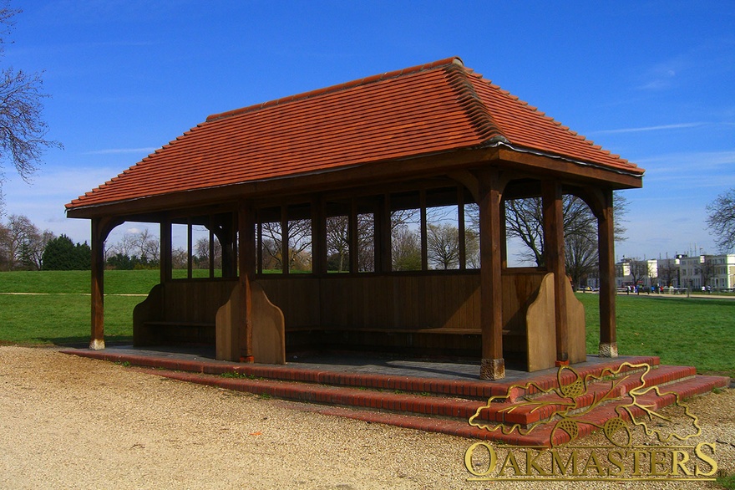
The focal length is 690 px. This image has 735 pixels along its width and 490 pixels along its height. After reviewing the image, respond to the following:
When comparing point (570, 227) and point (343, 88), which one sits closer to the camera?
point (343, 88)

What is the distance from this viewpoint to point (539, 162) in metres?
8.84

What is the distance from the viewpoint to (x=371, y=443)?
7.10 metres

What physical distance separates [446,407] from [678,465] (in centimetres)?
296

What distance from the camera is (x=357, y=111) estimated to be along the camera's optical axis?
11375 mm

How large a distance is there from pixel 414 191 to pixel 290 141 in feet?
7.40

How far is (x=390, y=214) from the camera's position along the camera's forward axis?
11984 mm

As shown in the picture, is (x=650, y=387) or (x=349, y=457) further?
(x=650, y=387)

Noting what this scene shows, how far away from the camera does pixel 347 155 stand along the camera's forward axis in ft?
32.6

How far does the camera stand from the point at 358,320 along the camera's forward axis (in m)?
12.0

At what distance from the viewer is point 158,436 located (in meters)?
7.46

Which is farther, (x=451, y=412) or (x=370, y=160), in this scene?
(x=370, y=160)

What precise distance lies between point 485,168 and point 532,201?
2425cm

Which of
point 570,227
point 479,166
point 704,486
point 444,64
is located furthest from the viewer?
point 570,227

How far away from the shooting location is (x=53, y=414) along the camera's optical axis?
852 centimetres

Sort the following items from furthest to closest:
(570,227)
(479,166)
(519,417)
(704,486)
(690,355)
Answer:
(570,227), (690,355), (479,166), (519,417), (704,486)

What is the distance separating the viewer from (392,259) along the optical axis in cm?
1200

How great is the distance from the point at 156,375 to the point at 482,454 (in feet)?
22.2

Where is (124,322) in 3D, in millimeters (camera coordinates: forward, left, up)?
(24312, 8541, -2710)

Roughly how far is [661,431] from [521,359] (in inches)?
119

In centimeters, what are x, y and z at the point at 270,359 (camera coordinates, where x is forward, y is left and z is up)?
(1116, 157, -184)

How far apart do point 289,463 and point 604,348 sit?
6.68 m

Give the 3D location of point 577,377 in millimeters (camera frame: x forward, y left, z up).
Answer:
(7941, -2407, -1517)
